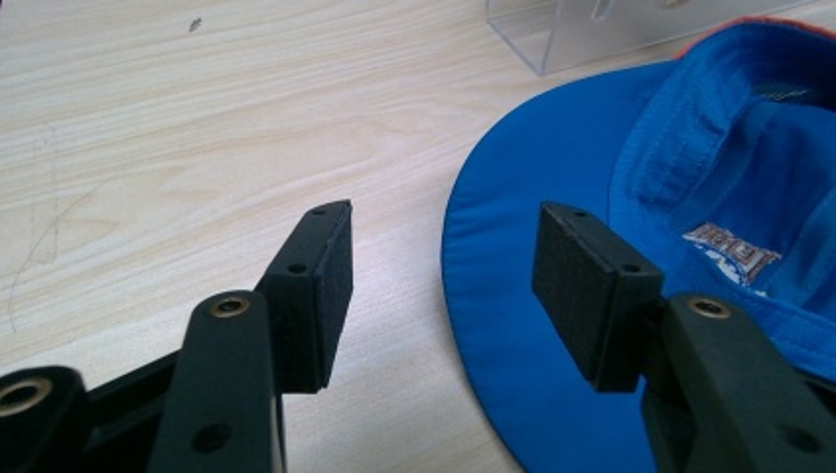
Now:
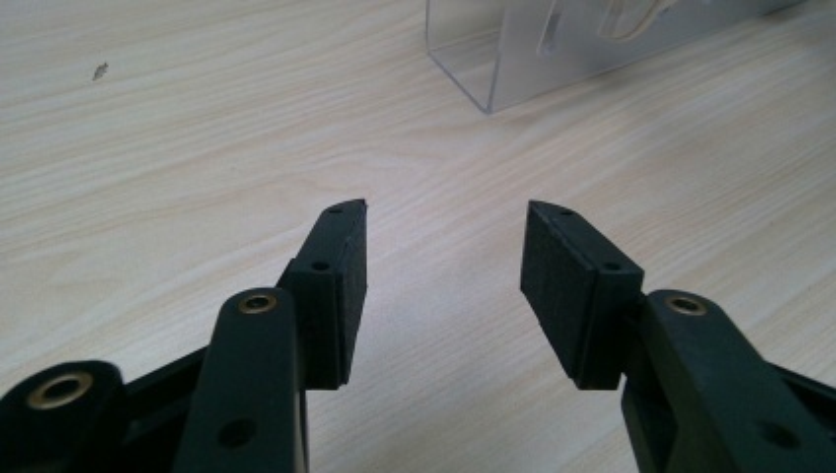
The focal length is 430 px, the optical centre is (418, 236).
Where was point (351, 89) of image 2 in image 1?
[416, 49]
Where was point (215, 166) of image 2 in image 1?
[296, 106]
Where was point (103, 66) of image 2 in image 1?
[197, 20]
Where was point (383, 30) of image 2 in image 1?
[446, 0]
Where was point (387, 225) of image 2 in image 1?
[447, 163]
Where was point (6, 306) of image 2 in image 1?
[128, 205]
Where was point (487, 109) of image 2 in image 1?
[541, 72]
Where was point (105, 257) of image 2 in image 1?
[204, 173]
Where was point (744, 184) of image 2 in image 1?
hidden
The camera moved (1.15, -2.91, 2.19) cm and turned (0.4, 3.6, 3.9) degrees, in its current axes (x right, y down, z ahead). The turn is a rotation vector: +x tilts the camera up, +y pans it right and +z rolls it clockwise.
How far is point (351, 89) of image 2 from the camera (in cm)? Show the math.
In image 1: (416, 49)
Lens distortion: small
Without the rotation = (416, 49) rotated by (-0.4, -3.6, -3.9) degrees = (376, 53)
Shift in y = 53 - 89 = -36 px
Pixels from centre = 53 - 236 = -183 px
Depth = (focal length × move down - pixels from centre × move ahead) / shift = (430 × (-2.91) - (-183) × 2.19) / (-36) = (-1251.3 - (-400.77)) / (-36) = -850.53 / (-36) = 23.6 cm
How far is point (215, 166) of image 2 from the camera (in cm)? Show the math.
In image 1: (296, 106)
Lens distortion: small
Without the rotation = (296, 106) rotated by (-0.4, -3.6, -3.9) degrees = (258, 116)
Shift in y = 116 - 166 = -50 px
Pixels from centre = 116 - 236 = -120 px
Depth = (focal length × move down - pixels from centre × move ahead) / shift = (430 × (-2.91) - (-120) × 2.19) / (-50) = (-1251.3 - (-262.8)) / (-50) = -988.5 / (-50) = 19.8 cm
